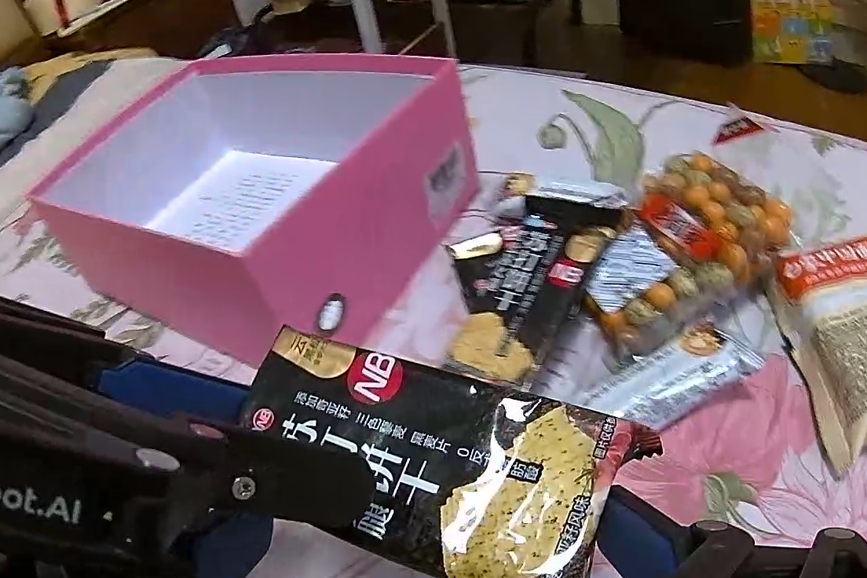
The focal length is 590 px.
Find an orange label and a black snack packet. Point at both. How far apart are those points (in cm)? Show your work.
Orange label: pixel (862, 257), depth ≈ 26.7 cm
Black snack packet: pixel (492, 480), depth ≈ 14.2 cm
Offset in the image plane ≈ 25.1 cm
Depth offset = 26.7 − 14.2 = 12.5 cm
Straight-line distance = √(offset in the image plane² + depth offset²) = √(25.1² + 12.5²) = 28.0 cm
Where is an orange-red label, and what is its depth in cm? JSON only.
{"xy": [662, 214], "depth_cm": 31.4}
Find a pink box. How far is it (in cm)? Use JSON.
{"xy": [261, 193], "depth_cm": 48.3}
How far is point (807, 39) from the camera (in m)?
1.202
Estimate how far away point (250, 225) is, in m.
0.454
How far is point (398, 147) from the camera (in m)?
0.320
